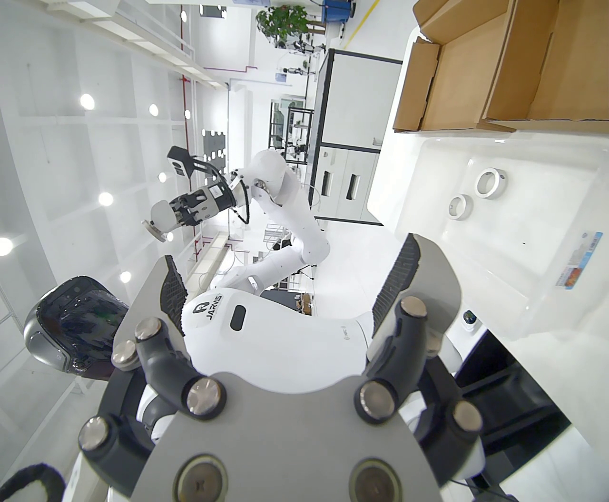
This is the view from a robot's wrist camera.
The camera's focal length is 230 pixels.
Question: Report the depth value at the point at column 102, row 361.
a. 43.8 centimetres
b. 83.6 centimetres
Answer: a.

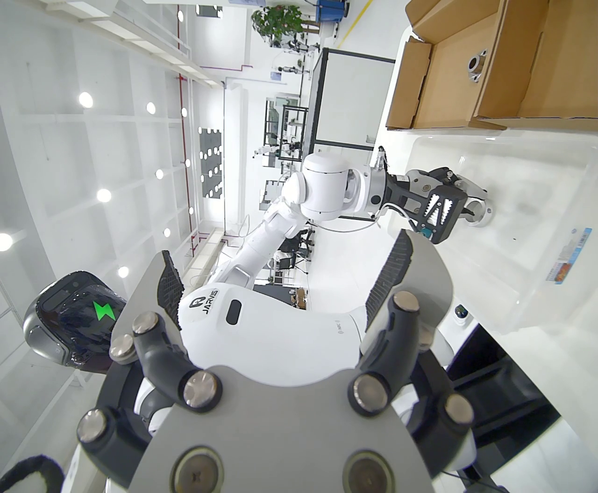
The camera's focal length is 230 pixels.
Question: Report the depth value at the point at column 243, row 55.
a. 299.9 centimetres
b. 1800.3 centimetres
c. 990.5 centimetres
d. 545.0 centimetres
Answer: d.

